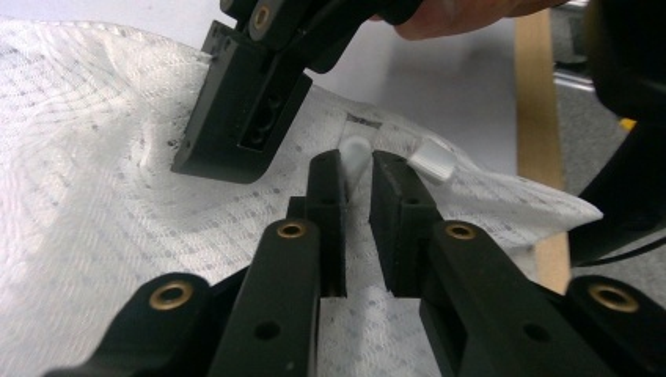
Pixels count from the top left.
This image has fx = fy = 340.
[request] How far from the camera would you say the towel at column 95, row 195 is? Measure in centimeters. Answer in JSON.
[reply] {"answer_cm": 12}
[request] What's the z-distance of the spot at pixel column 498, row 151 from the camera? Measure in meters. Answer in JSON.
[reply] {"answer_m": 0.15}
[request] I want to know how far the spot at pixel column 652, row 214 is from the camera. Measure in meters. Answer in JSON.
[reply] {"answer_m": 0.23}
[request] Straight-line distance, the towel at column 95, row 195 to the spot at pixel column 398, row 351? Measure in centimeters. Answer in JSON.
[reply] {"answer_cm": 12}
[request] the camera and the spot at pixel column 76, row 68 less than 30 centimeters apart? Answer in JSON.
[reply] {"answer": true}
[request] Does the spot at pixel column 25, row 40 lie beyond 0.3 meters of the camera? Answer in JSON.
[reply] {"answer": false}
